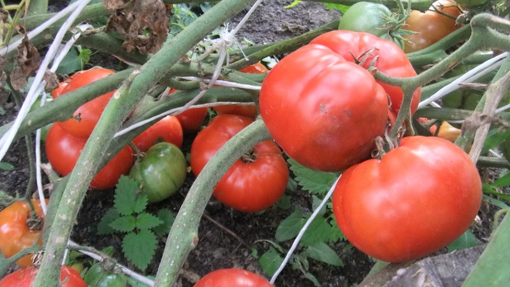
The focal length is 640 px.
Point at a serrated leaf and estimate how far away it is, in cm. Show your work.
Pixel: (312, 178)
Endpoints: (287, 161), (330, 187)
Apparent size = √((330 − 287)² + (187 − 161)²) = 50 px
Actual size ≈ 4.7 cm
Distance from the camera = focal length × actual size ÷ apparent size = 640 × 4.7 ÷ 50 = 60.2 cm
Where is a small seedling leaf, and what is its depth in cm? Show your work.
Pixel: (139, 248)
Endpoints: (138, 268), (141, 230)
Apparent size = √((141 − 138)² + (268 − 230)²) = 38 px
Actual size ≈ 3.4 cm
Distance from the camera = focal length × actual size ÷ apparent size = 640 × 3.4 ÷ 38 = 57.3 cm
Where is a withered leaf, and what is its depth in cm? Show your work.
Pixel: (27, 57)
Endpoints: (25, 35), (30, 75)
Apparent size = √((30 − 25)² + (75 − 35)²) = 40 px
Actual size ≈ 2.9 cm
Distance from the camera = focal length × actual size ÷ apparent size = 640 × 2.9 ÷ 40 = 46.4 cm
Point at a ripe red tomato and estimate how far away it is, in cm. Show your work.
Pixel: (408, 199)
Endpoints: (339, 226), (478, 174)
Apparent size = √((478 − 339)² + (226 − 174)²) = 148 px
Actual size ≈ 9.5 cm
Distance from the camera = focal length × actual size ÷ apparent size = 640 × 9.5 ÷ 148 = 41.1 cm
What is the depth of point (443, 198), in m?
0.41
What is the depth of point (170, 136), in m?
0.65
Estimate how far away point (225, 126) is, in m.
0.61
